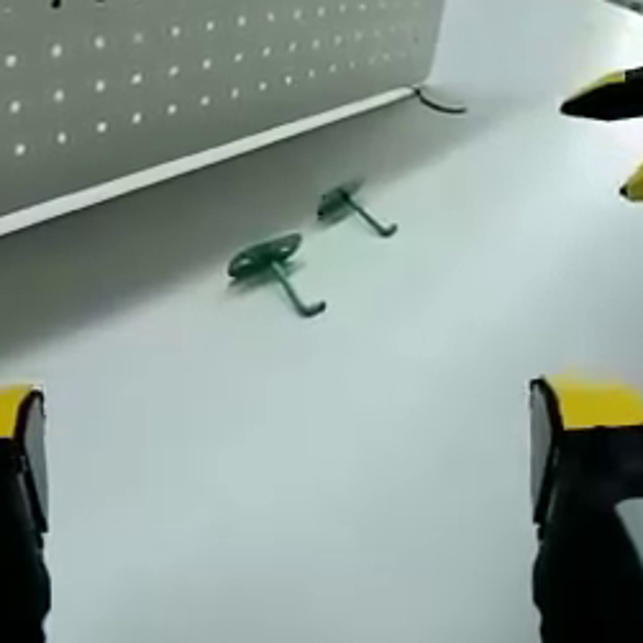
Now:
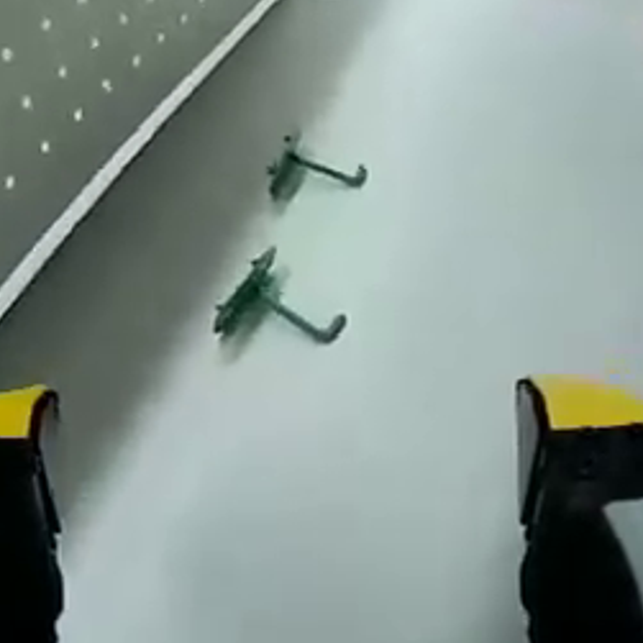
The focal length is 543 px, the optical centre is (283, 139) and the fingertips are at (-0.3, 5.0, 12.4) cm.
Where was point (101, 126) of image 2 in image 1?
[182, 128]
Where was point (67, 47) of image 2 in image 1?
[187, 55]
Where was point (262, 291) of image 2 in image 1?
[275, 264]
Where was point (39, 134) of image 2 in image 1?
[138, 106]
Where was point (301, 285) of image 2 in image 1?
[307, 277]
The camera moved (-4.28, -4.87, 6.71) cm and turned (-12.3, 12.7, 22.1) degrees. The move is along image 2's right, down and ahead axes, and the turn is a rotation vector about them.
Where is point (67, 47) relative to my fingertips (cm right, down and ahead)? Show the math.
Match in image 1: (187, 55)
Lens distortion: too large to triangulate
Depth ≈ 24.2 cm
Right of the camera ≈ -10.3 cm
Down from the camera ≈ -4.4 cm
Offset = (right, down, depth) - fingertips = (-10.3, -4.4, 24.2) - (-0.3, 5.0, 12.4) = (-10.0, -9.4, 11.8) cm
Would the fingertips close on that exact spot? no
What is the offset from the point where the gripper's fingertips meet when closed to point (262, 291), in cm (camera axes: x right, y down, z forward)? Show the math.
Match in image 1: (275, 264)
Lens distortion: small
With the camera's turn undone = (275, 264) rotated by (12.3, -12.7, -22.1) degrees = (182, 166)
Parallax in y = 166 - 291 = -125 px
Pixels from centre = 166 - 139 = 27 px
Depth = (focal length · move down - pixels from centre · move ahead) / parallax = (543 · (-4.87) - 27 · 6.71) / (-125) = (-2644.41 - 181.17) / (-125) = -2825.58 / (-125) = 22.6 cm
Right of the camera ≈ -0.9 cm
Down from the camera ≈ 6.5 cm
Offset = (right, down, depth) - fingertips = (-0.9, 6.5, 22.6) - (-0.3, 5.0, 12.4) = (-0.6, 1.5, 10.2) cm
Would the fingertips close on that exact spot? no
